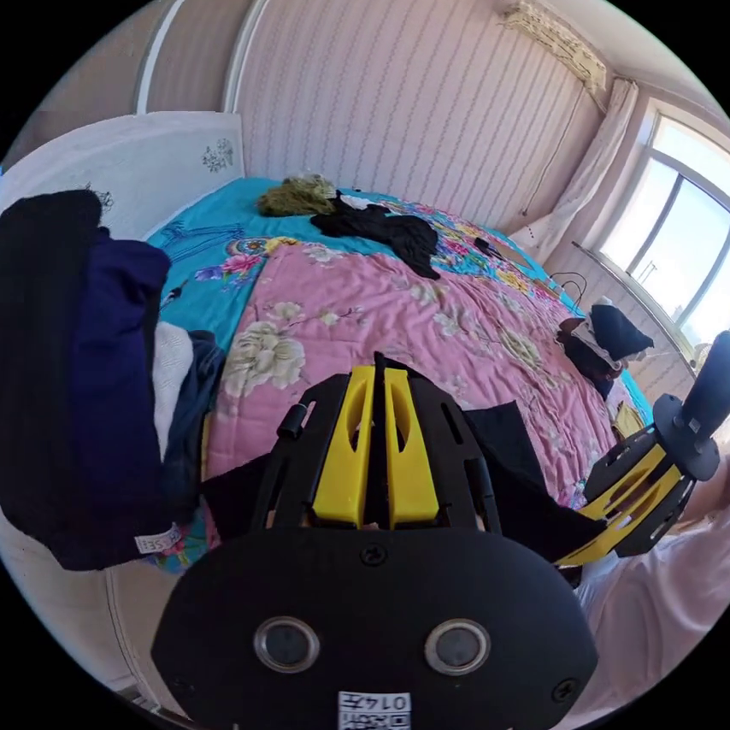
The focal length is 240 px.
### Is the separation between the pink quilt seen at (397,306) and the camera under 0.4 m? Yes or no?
no

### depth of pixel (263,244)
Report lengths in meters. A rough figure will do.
roughly 0.81 m

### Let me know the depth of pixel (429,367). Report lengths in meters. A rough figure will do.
roughly 0.56 m

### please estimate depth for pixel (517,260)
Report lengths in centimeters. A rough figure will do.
roughly 151 cm

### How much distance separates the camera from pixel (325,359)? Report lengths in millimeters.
roughly 518 mm

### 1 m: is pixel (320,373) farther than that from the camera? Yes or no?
no

